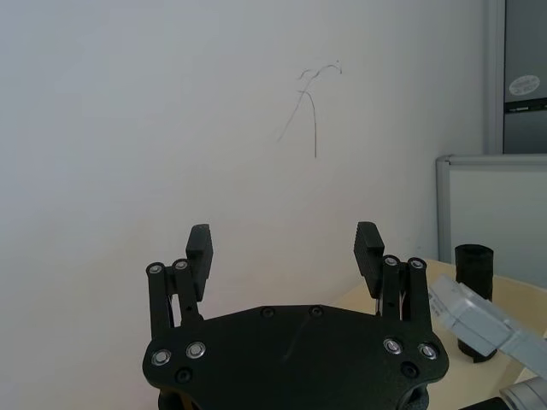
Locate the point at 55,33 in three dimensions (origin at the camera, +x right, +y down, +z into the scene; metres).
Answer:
(-0.200, -0.159, 0.308)

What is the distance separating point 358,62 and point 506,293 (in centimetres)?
46.6

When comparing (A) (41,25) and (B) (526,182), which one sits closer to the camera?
(A) (41,25)

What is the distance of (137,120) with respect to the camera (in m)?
0.366

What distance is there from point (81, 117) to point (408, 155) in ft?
2.105

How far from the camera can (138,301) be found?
15.20 inches

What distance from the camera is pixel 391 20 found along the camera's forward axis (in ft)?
2.105

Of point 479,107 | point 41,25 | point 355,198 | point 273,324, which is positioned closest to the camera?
point 273,324

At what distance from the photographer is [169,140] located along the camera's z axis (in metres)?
0.392

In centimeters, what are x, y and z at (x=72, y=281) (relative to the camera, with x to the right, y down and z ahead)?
(-20.4, 7.7, 34.0)

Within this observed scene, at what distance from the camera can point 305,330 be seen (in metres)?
0.117

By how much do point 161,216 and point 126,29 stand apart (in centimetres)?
20.4

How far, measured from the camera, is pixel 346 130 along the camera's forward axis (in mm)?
600

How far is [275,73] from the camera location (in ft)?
1.578

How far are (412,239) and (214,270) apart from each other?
1.756 ft

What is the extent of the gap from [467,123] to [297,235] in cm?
66.4

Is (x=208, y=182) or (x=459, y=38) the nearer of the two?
(x=208, y=182)

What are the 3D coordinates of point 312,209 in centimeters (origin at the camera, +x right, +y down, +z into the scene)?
(6.8, 0.6, 57.5)

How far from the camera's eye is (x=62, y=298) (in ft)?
1.099

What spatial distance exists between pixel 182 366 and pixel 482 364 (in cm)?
54.5

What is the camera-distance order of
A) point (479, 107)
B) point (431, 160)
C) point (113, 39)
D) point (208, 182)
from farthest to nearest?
point (479, 107) → point (431, 160) → point (208, 182) → point (113, 39)

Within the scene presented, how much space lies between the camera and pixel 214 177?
0.440 meters

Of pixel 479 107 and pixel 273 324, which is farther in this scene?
pixel 479 107
